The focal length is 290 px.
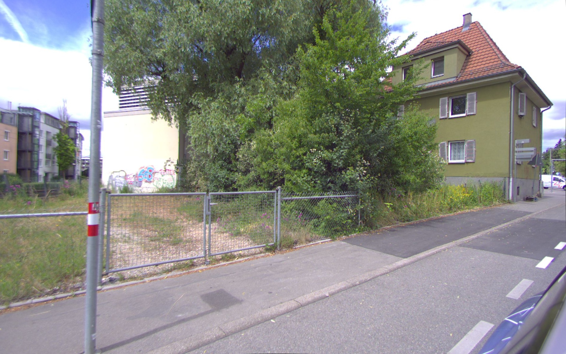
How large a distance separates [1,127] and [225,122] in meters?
46.4

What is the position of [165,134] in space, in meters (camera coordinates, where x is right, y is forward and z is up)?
(-9.23, 23.80, 3.05)

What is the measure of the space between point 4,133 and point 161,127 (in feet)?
114

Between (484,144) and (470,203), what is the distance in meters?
6.27

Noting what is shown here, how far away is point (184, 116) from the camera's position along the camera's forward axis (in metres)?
16.5

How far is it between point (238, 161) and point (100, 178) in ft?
66.3

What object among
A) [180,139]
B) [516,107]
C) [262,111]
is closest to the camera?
[262,111]

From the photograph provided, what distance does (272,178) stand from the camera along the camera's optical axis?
10.2 m

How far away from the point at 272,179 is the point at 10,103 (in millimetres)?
66467

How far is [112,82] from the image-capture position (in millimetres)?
2469

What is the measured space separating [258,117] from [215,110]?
80.8 inches

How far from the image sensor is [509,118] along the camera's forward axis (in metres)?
16.1

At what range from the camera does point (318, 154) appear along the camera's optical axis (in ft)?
25.0

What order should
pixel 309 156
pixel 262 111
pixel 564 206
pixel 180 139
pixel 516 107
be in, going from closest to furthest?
pixel 309 156 < pixel 262 111 < pixel 564 206 < pixel 516 107 < pixel 180 139

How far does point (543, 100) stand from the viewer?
20891mm

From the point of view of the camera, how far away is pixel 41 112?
189ft

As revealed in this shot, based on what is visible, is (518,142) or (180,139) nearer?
(518,142)

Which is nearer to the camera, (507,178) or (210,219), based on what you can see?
(210,219)

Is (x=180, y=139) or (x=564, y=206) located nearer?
(x=564, y=206)

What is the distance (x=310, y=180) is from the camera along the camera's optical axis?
837cm

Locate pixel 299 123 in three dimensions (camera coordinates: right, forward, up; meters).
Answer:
(0.56, 8.35, 1.37)

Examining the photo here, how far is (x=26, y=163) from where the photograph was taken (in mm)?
44994

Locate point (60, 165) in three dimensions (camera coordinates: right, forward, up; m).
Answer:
(-45.79, 61.32, 1.61)
